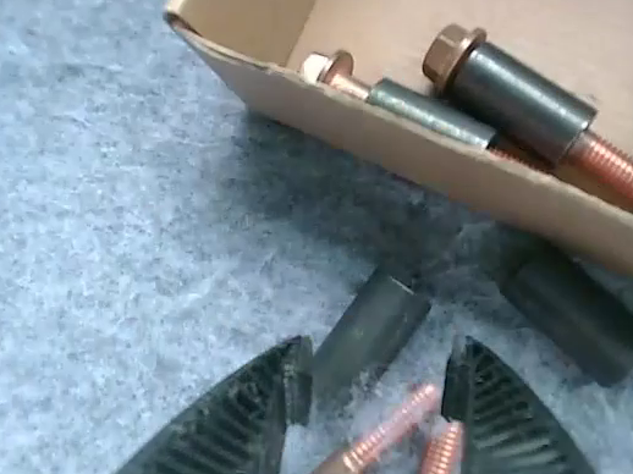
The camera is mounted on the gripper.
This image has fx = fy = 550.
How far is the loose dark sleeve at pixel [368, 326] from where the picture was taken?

Roughly 14 cm.

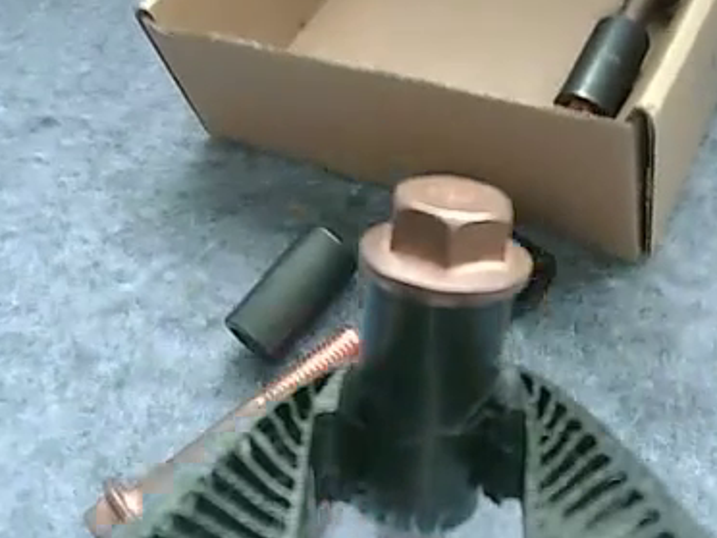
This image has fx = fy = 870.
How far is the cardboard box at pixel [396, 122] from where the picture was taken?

Roughly 22 cm.

